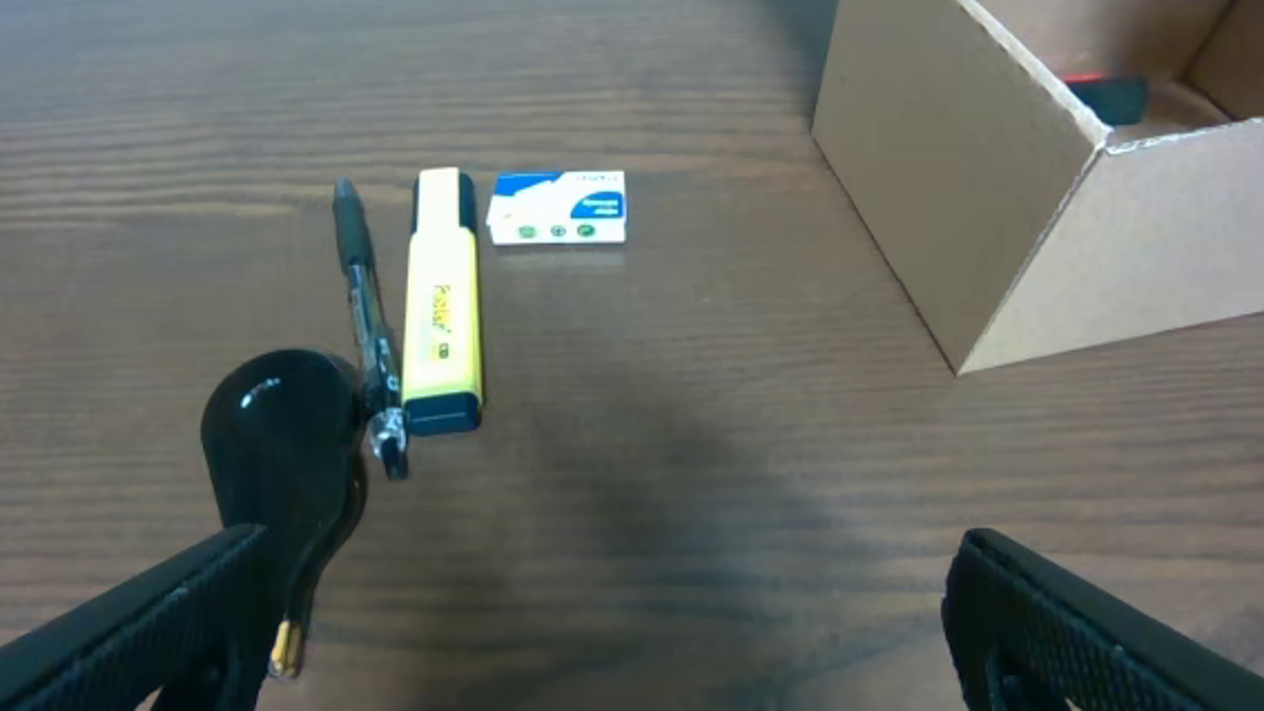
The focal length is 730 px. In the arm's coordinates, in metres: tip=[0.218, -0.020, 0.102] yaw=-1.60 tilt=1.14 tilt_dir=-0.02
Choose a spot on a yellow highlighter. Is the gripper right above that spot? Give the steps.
Yellow highlighter: at (440, 310)
Going straight down, the gripper lands: below the picture
Offset right in the picture ≈ -0.060 m
Offset up in the picture ≈ 0.123 m
Picture right, in the arm's axes = (cos(yaw), sin(yaw)) = (cos(-1.60), sin(-1.60)) = (-0.029, -1.000)
Picture up, in the arm's axes = (-sin(yaw), cos(yaw)) = (1.000, -0.029)
Move = offset right × picture right + offset up × picture up = -0.060 × (-0.029, -1.000) + 0.123 × (1.000, -0.029) = (0.125, 0.056) m
Goal = tip + move = (0.218, -0.020) + (0.125, 0.056) = (0.343, 0.036) m
Length of the move = √(0.125² + 0.056²) = 0.137 m
Lined up (within 0.02 m)? 0.137 ≥ 0.02, so no
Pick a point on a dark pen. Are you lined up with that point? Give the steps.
Dark pen: at (382, 397)
Going straight down, the gripper lands: below the picture
Offset right in the picture ≈ -0.074 m
Offset up in the picture ≈ 0.091 m
Picture right, in the arm's axes = (cos(yaw), sin(yaw)) = (cos(-1.60), sin(-1.60)) = (-0.029, -1.000)
Picture up, in the arm's axes = (-sin(yaw), cos(yaw)) = (1.000, -0.029)
Move = offset right × picture right + offset up × picture up = -0.074 × (-0.029, -1.000) + 0.091 × (1.000, -0.029) = (0.093, 0.071) m
Goal = tip + move = (0.218, -0.020) + (0.093, 0.071) = (0.311, 0.051) m
Length of the move = √(0.093² + 0.071²) = 0.117 m
Lined up (within 0.02 m)? 0.117 ≥ 0.02, so no
